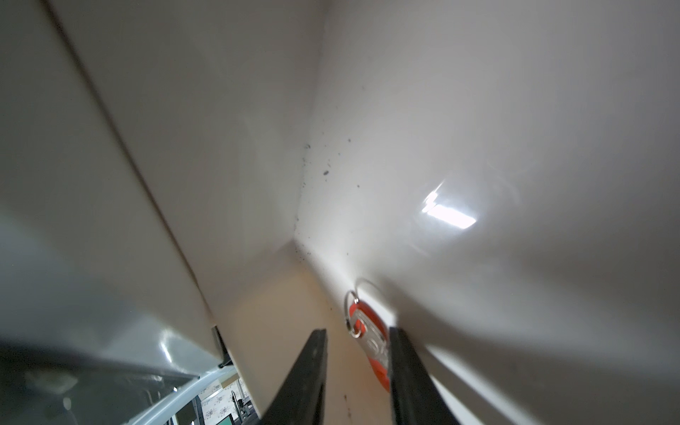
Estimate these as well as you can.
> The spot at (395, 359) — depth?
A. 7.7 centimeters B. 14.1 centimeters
A
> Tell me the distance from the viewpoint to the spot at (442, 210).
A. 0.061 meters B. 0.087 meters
A
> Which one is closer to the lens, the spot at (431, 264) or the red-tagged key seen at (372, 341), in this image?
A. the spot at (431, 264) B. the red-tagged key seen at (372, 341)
A
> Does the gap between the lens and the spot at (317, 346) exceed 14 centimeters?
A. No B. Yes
A
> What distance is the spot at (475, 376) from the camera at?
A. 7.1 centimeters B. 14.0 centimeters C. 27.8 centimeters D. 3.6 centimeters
A
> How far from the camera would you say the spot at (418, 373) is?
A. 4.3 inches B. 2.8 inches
B
